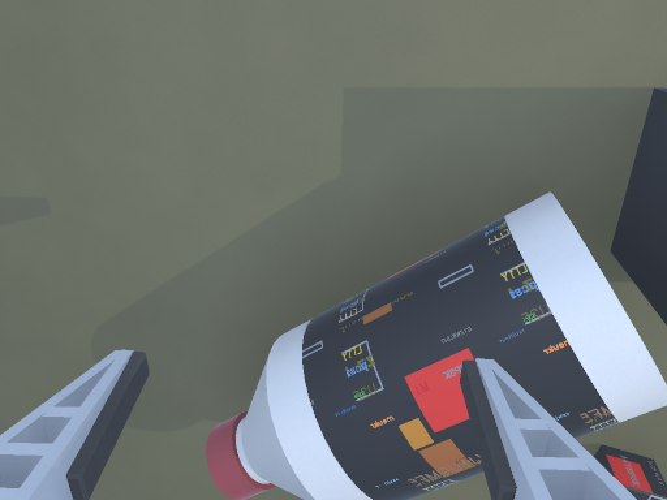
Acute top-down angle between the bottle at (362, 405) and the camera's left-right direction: 35°
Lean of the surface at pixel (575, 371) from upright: 80°
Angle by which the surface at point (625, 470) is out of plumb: 0°
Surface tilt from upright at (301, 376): 30°
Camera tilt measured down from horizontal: 64°
